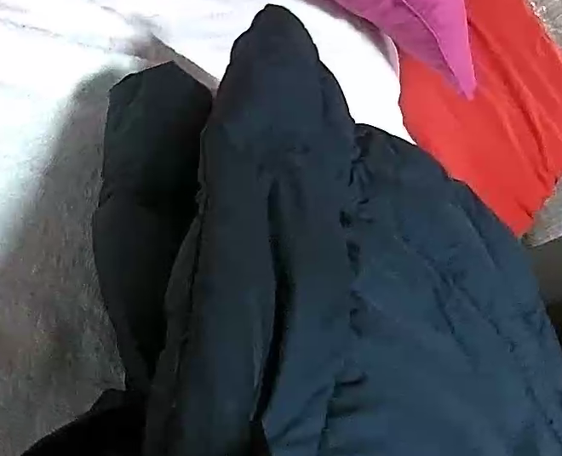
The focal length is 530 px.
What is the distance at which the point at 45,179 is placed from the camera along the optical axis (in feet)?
0.63

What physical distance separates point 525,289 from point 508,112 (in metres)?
0.53

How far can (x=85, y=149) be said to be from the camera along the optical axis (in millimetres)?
215

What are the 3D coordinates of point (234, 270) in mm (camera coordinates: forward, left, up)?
(131, 12, -11)

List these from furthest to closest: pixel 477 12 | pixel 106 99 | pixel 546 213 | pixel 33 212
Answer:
pixel 546 213
pixel 477 12
pixel 106 99
pixel 33 212

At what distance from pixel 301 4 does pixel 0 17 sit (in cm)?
24.7

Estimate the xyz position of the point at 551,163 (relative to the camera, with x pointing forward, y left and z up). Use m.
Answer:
(0.809, -0.468, 0.122)

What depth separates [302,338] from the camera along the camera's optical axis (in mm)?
145

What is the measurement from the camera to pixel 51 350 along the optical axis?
0.523ft

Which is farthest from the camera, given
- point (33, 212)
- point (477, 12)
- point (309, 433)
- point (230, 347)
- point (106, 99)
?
point (477, 12)

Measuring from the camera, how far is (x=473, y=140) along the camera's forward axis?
2.350ft

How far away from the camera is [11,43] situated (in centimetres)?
20.3

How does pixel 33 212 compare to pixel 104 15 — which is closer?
pixel 33 212

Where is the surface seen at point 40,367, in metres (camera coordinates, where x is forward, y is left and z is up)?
(0.153, 0.078, -0.045)

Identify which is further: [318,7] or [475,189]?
[475,189]

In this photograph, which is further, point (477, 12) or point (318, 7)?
point (477, 12)

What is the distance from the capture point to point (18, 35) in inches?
8.13

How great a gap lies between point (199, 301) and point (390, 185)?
0.17m

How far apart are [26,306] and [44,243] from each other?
0.03 m

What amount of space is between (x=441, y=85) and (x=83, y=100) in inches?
22.55

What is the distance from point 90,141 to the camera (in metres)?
0.22

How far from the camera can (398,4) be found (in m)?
0.36

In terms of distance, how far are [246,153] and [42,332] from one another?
0.09 meters
